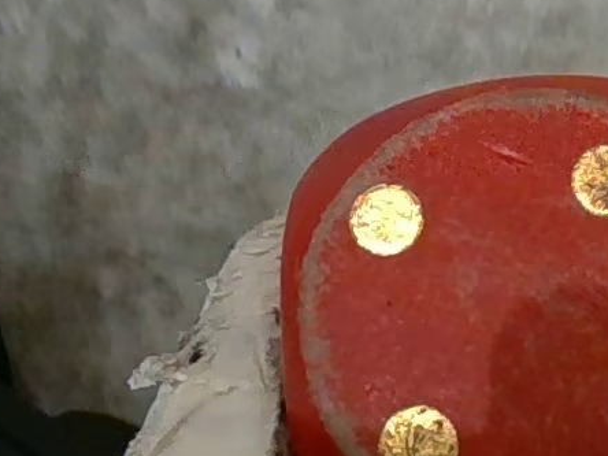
### Find the distance between the point at (154, 304) and the camera. Use centimetres. Return JSON.
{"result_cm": 55.4}

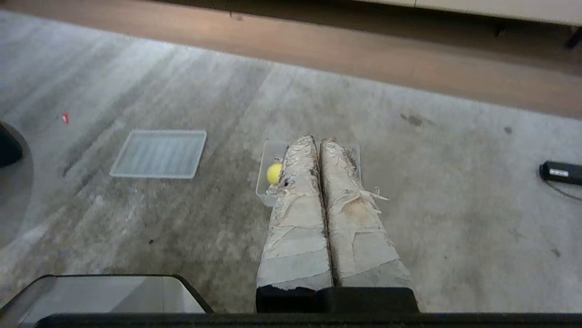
### Find the distance between the point at (23, 65) and the camera. Use centimetres. Return JSON.
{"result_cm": 129.7}

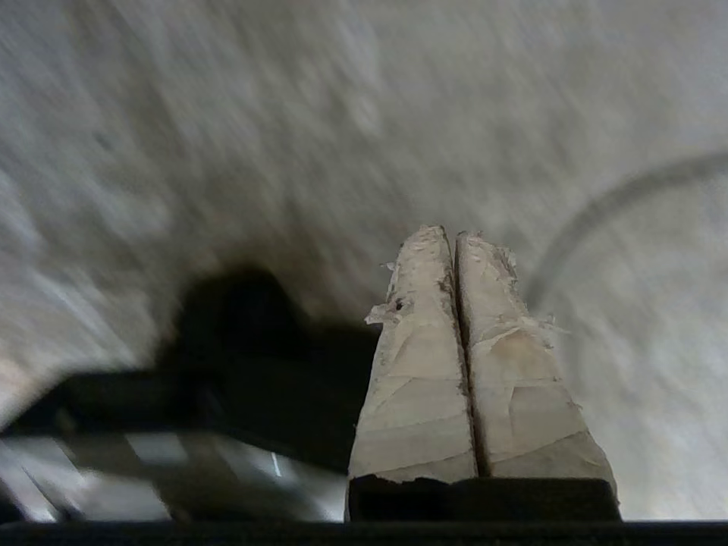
### Find the distance between the point at (203, 78) and the camera. Use centimetres. Return JSON.
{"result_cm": 45.3}

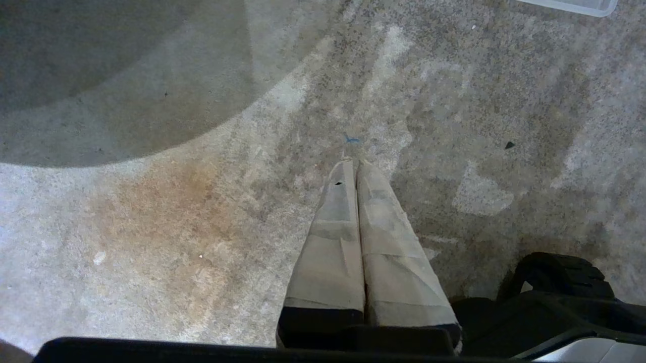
### Find the distance between the point at (597, 169) and the camera. Use centimetres. Return JSON.
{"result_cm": 49.8}

